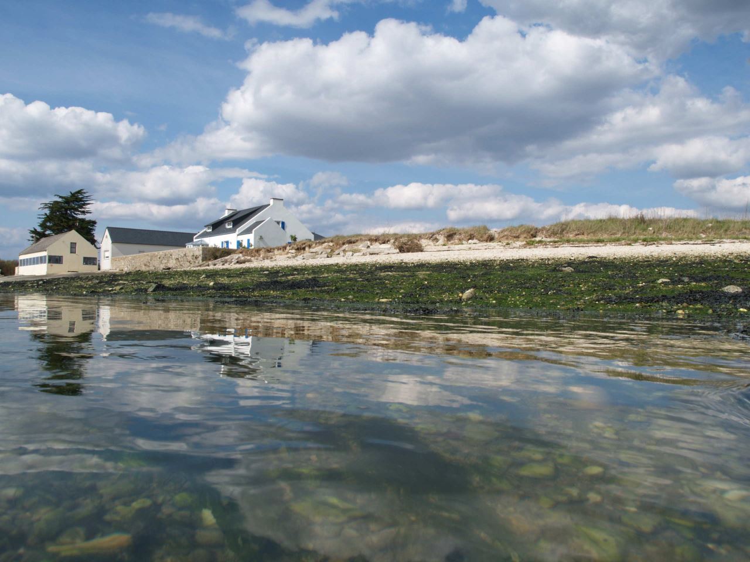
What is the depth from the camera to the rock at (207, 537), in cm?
221.1
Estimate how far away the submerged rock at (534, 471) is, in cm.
284.6
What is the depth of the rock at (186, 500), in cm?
247.7
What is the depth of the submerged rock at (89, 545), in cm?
213.1
